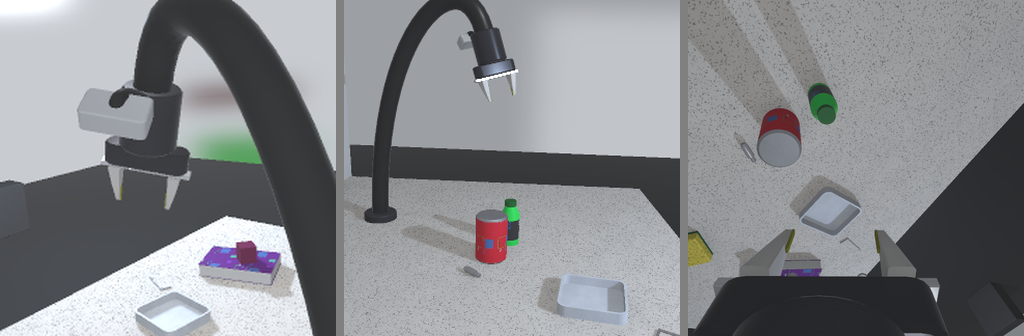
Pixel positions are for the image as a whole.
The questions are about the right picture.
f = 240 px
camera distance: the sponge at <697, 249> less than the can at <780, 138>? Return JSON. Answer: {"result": false}
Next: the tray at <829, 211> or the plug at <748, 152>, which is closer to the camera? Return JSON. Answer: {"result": "plug"}
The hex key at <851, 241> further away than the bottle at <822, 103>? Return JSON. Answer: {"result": true}
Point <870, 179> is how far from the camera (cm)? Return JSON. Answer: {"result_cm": 63.3}
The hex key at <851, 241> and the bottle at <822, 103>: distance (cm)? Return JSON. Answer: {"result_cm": 49.2}
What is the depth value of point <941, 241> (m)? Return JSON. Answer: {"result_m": 2.190}
